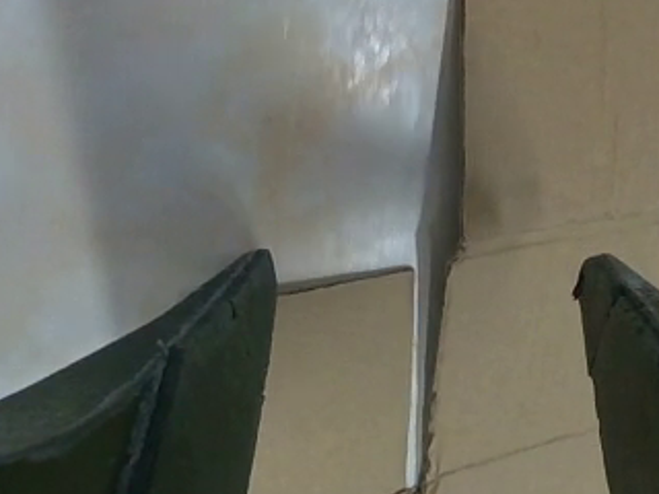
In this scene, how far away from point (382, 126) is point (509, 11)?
1.32 inches

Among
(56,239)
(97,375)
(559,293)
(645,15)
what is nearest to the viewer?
(97,375)

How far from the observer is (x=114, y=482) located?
0.265 ft

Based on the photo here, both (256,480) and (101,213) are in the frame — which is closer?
(101,213)

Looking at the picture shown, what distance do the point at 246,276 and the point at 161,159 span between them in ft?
0.08

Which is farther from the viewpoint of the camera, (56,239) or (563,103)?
(563,103)

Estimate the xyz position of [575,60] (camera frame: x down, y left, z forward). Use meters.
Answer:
(-0.038, -0.051, 0.159)

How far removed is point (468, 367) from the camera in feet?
0.60

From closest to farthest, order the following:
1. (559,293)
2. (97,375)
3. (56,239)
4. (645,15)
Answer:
(97,375)
(56,239)
(645,15)
(559,293)

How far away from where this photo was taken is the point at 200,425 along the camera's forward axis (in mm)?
107

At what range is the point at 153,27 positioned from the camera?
13.0cm

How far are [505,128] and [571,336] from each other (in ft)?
0.19

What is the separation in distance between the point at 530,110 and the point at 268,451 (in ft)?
0.29

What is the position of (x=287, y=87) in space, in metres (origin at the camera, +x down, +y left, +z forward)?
(-0.028, 0.007, 0.141)

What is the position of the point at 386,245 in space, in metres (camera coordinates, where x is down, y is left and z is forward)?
(0.000, -0.012, 0.162)

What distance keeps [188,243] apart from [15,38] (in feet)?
0.14

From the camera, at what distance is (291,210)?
15.2cm

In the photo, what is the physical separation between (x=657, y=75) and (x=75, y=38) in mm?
119

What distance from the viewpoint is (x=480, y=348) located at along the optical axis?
0.18 m

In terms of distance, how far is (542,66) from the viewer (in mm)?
157

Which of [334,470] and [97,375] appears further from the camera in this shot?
[334,470]

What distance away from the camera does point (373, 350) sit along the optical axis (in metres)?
0.17

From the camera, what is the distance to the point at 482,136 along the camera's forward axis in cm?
15.9
